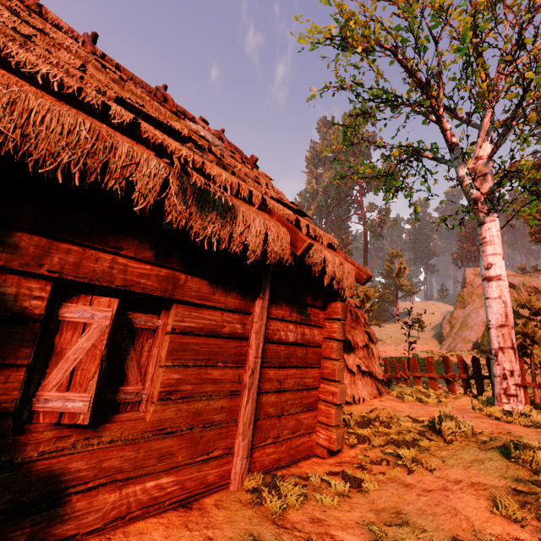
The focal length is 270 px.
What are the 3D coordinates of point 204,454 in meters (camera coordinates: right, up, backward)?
(-0.81, -2.23, -3.28)

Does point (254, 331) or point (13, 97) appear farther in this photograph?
point (254, 331)

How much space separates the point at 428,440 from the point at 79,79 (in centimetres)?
746

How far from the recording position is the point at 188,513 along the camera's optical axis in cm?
295

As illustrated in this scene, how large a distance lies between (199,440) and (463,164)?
1077 cm

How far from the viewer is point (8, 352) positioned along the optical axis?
2154 millimetres

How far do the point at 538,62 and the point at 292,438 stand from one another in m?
12.5

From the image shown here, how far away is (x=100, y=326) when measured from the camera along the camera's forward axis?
2555 mm

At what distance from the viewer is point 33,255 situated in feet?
7.50

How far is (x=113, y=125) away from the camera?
3010 mm

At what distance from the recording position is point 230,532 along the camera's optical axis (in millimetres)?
2719

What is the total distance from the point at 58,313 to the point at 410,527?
4274 millimetres

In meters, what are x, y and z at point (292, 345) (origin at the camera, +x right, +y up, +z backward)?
(0.37, -1.28, -4.61)

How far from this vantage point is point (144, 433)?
2828 millimetres

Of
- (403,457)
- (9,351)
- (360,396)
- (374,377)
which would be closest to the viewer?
(9,351)

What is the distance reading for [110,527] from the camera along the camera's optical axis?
8.36ft

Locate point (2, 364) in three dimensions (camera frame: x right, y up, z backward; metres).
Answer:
(-2.11, -0.74, -2.13)

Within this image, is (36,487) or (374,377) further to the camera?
(374,377)

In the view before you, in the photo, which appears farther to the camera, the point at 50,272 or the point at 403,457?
the point at 403,457

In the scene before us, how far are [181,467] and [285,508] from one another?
1.32 metres

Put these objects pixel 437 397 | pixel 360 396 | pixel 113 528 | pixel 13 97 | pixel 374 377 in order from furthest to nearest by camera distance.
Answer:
pixel 437 397, pixel 374 377, pixel 360 396, pixel 113 528, pixel 13 97

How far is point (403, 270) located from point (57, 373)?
6078cm

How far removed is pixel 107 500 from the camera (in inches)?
100
